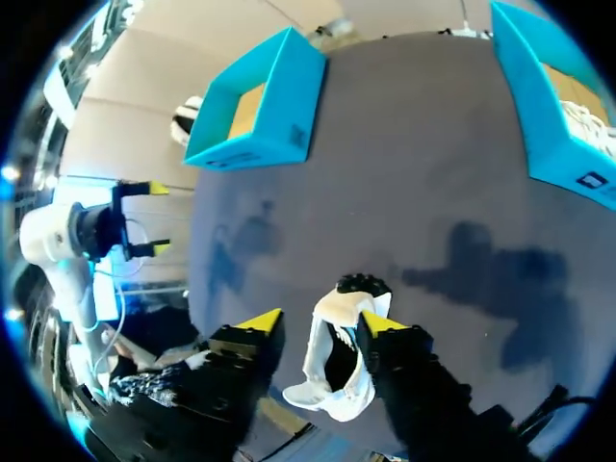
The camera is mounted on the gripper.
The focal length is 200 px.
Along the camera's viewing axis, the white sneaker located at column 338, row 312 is 224 mm out.
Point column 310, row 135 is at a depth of 380 mm.
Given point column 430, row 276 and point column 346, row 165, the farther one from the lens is point column 346, row 165.
